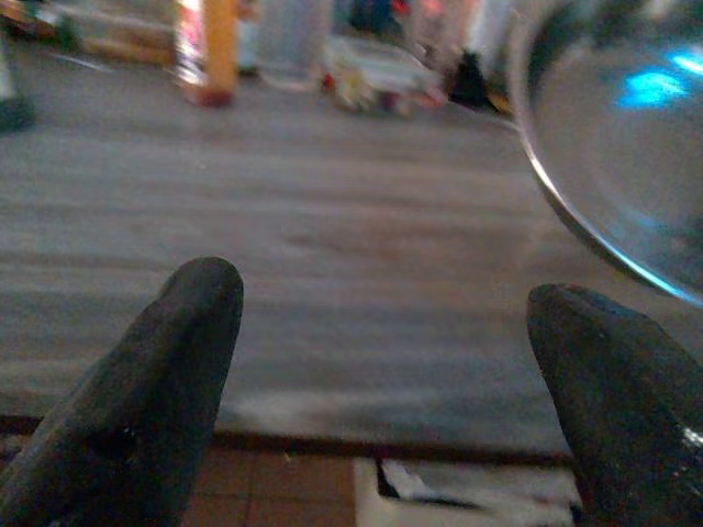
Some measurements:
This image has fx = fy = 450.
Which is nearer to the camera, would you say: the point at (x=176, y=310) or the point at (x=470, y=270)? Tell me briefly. The point at (x=176, y=310).
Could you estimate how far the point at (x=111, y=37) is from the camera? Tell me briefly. Maybe 49.0 centimetres.
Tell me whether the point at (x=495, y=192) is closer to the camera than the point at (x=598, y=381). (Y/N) N
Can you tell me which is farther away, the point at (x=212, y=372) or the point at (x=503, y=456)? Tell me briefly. Farther: the point at (x=503, y=456)
